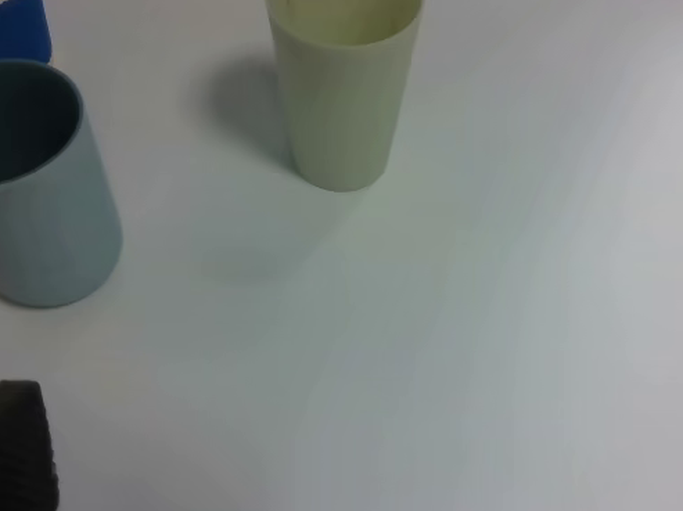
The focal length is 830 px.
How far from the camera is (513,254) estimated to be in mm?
422

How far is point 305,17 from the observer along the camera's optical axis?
1.334 feet

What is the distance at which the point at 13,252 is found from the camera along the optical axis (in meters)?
0.360

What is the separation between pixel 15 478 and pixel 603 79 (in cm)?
46.0

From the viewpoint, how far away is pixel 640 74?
1.659ft

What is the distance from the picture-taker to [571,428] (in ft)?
1.201

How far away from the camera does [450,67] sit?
1.660 ft

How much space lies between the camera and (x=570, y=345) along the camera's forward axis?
39.1 centimetres

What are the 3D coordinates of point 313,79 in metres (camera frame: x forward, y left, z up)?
(0.370, 0.012, 0.078)

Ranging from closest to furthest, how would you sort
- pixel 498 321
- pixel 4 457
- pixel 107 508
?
1. pixel 4 457
2. pixel 107 508
3. pixel 498 321

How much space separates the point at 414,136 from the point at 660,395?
0.191 m

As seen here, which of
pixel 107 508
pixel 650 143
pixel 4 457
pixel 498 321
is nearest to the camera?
pixel 4 457

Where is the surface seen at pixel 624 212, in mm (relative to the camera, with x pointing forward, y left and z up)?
(441, -150, 23)

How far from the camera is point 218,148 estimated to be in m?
0.461

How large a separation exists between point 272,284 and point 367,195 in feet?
0.246

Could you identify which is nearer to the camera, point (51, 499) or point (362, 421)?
point (51, 499)

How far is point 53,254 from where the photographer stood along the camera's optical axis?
36.7cm

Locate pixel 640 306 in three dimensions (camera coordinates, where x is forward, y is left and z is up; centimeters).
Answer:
(40.5, -14.6, -2.5)

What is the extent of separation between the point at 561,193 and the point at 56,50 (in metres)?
0.307

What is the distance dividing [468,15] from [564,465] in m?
0.303

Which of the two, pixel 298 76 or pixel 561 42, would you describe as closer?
pixel 298 76

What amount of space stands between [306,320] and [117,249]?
0.099m

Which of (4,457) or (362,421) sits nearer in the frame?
(4,457)
